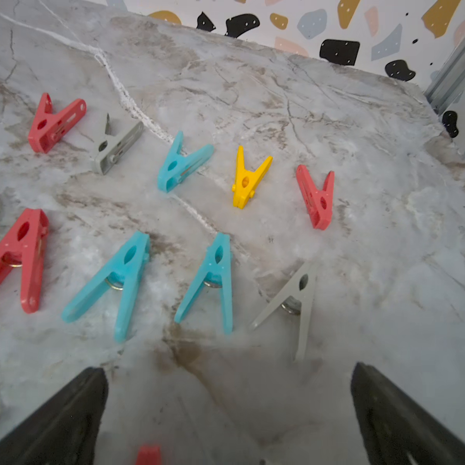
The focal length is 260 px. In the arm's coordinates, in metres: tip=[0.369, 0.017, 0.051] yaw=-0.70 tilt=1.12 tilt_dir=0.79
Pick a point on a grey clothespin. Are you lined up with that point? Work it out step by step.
Grey clothespin: pixel (111, 144)
Going straight down, the gripper lands at: (219, 396)
Gap right in the picture ≈ -0.086 m
Gap up in the picture ≈ 0.139 m
Picture right, in the arm's axes = (cos(yaw), sin(yaw)) = (cos(-0.70), sin(-0.70)) = (0.765, -0.644)
Picture up, in the arm's axes = (-sin(yaw), cos(yaw)) = (0.644, 0.765)
Move = gap right * picture right + gap up * picture up = -0.086 * (0.765, -0.644) + 0.139 * (0.644, 0.765) = (0.024, 0.162) m
New position = tip + move = (0.369, 0.017) + (0.024, 0.162) = (0.393, 0.179) m
Length of the move = sqrt(0.024^2 + 0.162^2) = 0.164 m
Lined up (within 0.02 m)? 0.164 >= 0.02, so no
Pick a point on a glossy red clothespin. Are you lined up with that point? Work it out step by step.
Glossy red clothespin: pixel (20, 249)
Going straight down, the gripper lands at: (219, 396)
Gap right in the picture ≈ -0.107 m
Gap up in the picture ≈ 0.055 m
Picture right, in the arm's axes = (cos(yaw), sin(yaw)) = (cos(-0.70), sin(-0.70)) = (0.765, -0.644)
Picture up, in the arm's axes = (-sin(yaw), cos(yaw)) = (0.644, 0.765)
Move = gap right * picture right + gap up * picture up = -0.107 * (0.765, -0.644) + 0.055 * (0.644, 0.765) = (-0.046, 0.111) m
New position = tip + move = (0.369, 0.017) + (-0.046, 0.111) = (0.323, 0.128) m
Length of the move = sqrt((-0.046)^2 + 0.111^2) = 0.120 m
Lined up (within 0.02 m)? 0.120 >= 0.02, so no
